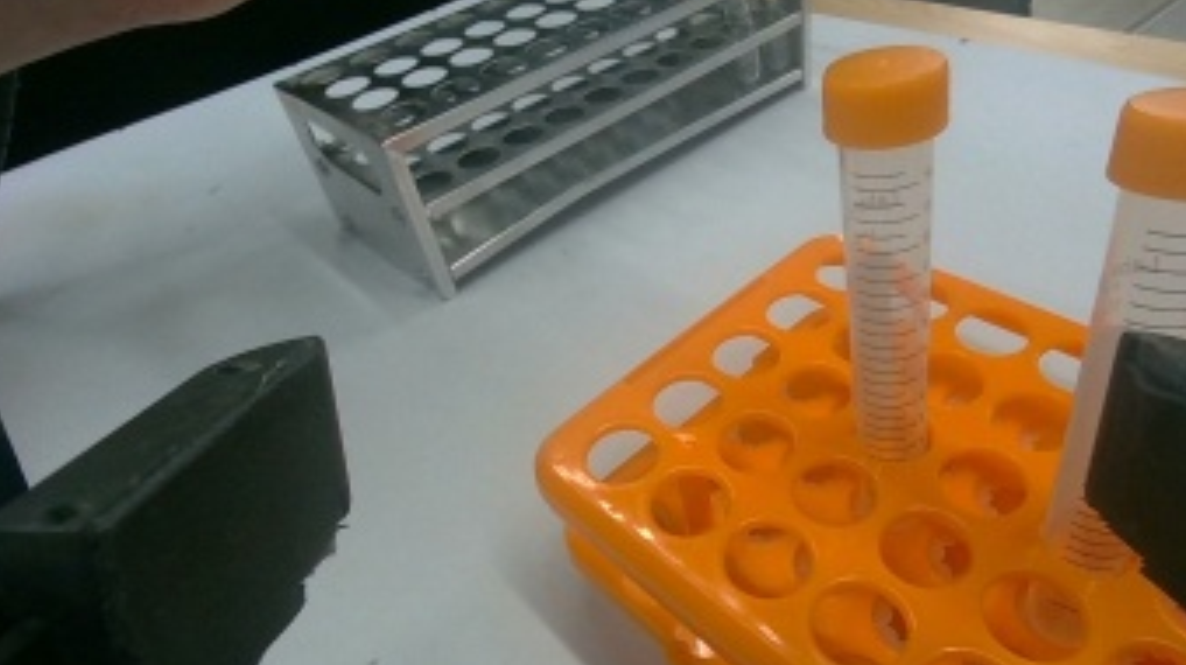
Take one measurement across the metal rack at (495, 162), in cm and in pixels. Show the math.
Real size ≈ 25.1 cm
Edges: (333, 201), (801, 16)
Size in pixels = sqrt((801 - 333)^2 + (201 - 16)^2) = 503 px
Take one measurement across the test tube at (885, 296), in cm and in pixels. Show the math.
Real size ≈ 8.5 cm
Edges: (885, 47), (885, 460)
Size in pixels = 460 - 47 = 413 px
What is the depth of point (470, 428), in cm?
26.3
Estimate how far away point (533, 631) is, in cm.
20.3
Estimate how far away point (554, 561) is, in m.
0.22
